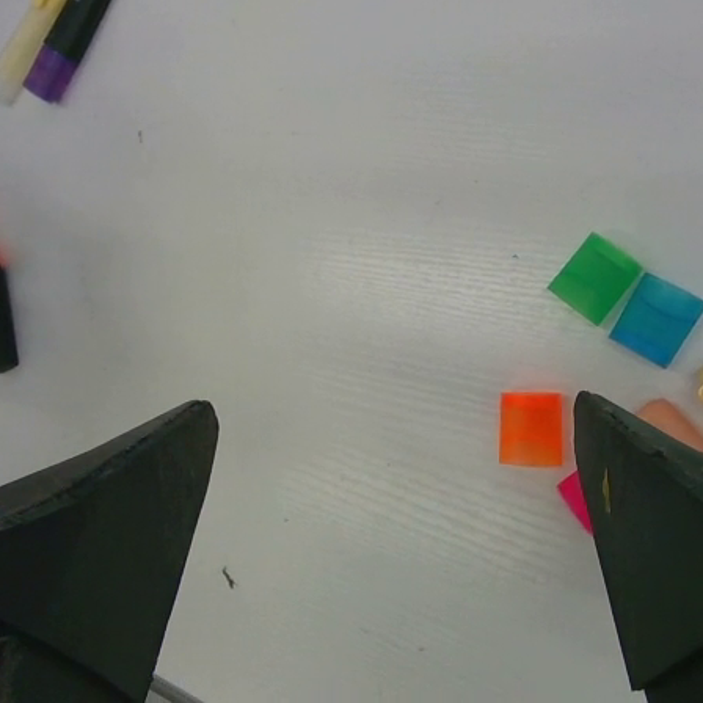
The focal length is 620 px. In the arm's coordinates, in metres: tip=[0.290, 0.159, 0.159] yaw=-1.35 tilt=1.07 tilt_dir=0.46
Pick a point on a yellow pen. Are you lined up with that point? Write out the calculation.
Yellow pen: at (5, 82)
Where the gripper would land if it went straight down: (524, 414)
Error right in the image ≈ -0.353 m
Error up in the image ≈ 0.235 m
Image right, in the arm's axes = (cos(yaw), sin(yaw)) = (cos(-1.35), sin(-1.35)) = (0.219, -0.976)
Image up, in the arm's axes = (-sin(yaw), cos(yaw)) = (0.976, 0.219)
Move = error right · image right + error up · image up = -0.353 · (0.219, -0.976) + 0.235 · (0.976, 0.219) = (0.152, 0.396) m
New position = tip + move = (0.290, 0.159) + (0.152, 0.396) = (0.442, 0.555) m
Distance to move = √(0.152² + 0.396²) = 0.424 m
Lined up (within 0.02 m)? 0.424 ≥ 0.02, so no
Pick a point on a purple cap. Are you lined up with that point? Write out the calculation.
Purple cap: at (50, 76)
Where the gripper would land if it went straight down: (524, 414)
Error right in the image ≈ -0.298 m
Error up in the image ≈ 0.223 m
Image right, in the arm's axes = (cos(yaw), sin(yaw)) = (cos(-1.35), sin(-1.35)) = (0.219, -0.976)
Image up, in the arm's axes = (-sin(yaw), cos(yaw)) = (0.976, 0.219)
Move = error right · image right + error up · image up = -0.298 · (0.219, -0.976) + 0.223 · (0.976, 0.219) = (0.152, 0.340) m
New position = tip + move = (0.290, 0.159) + (0.152, 0.340) = (0.442, 0.499) m
Distance to move = √(0.152² + 0.340²) = 0.372 m
Lined up (within 0.02 m)? 0.372 ≥ 0.02, so no
